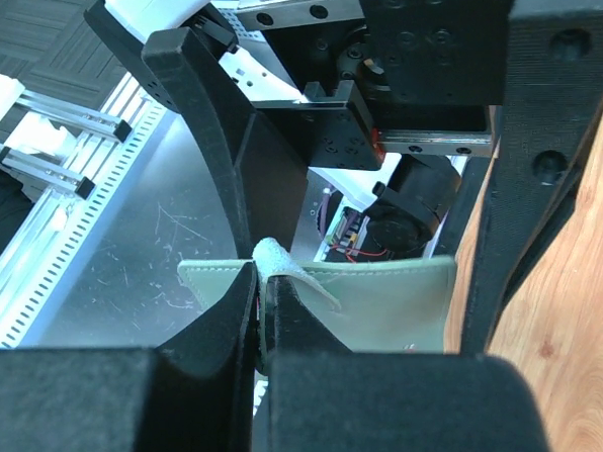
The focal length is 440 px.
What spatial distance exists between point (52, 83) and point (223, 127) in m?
2.336

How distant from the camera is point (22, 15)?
238.1cm

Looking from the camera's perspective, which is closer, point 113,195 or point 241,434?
point 241,434

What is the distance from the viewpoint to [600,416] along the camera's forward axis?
1.385 feet

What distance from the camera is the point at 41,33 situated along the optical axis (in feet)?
7.406

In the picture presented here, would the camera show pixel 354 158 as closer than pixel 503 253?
No

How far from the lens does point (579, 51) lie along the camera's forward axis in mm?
93

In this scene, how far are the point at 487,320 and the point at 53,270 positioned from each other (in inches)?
25.12

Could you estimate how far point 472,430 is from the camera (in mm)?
31

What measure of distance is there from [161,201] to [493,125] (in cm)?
53.4

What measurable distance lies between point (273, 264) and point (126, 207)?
0.560m

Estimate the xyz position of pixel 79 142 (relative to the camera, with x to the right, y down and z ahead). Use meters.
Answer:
(-0.372, -0.141, 0.710)

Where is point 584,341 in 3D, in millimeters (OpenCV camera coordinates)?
(286, 117, 450)

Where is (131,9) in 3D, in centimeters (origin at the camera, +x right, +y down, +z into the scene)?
(-12.4, -15.7, 30.7)

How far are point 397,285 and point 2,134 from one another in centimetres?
84.9

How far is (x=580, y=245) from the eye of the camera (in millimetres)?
488

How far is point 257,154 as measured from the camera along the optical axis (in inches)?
6.89

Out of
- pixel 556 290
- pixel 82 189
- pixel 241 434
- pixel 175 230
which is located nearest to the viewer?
pixel 241 434

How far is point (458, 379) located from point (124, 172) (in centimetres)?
69.8

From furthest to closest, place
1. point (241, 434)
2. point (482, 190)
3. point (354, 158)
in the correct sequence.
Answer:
point (482, 190) > point (354, 158) > point (241, 434)

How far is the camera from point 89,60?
2069 mm

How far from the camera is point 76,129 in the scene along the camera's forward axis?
2.395 feet

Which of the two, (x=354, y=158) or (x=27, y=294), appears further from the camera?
(x=27, y=294)
